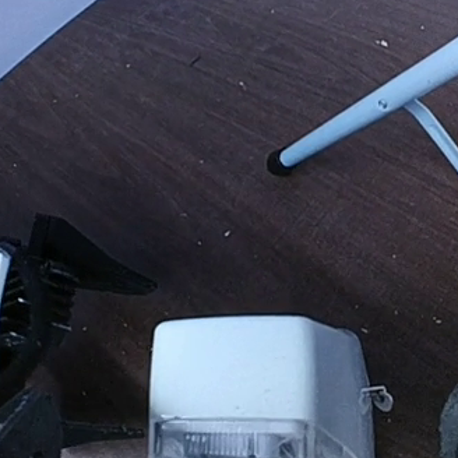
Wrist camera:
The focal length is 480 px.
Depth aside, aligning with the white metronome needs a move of three millimetres right and three millimetres up.
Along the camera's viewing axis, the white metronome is ninety millimetres out.
